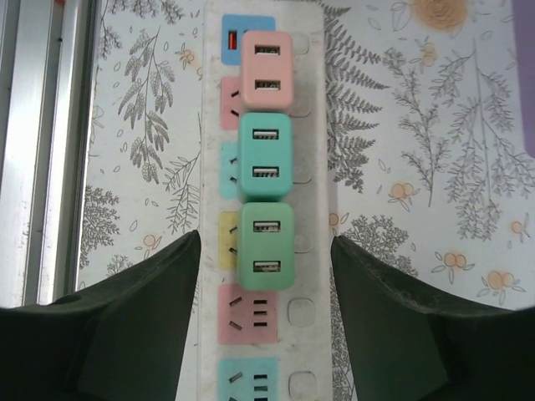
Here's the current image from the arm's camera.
- Which is positioned closer to the gripper's fingertips, the pink plug at (267,68) or the teal plug at (266,157)?
- the teal plug
- If the robot picked up the green plug at (266,246) and carried it over to the pink plug at (267,68), would it move up or down in the image?
- up
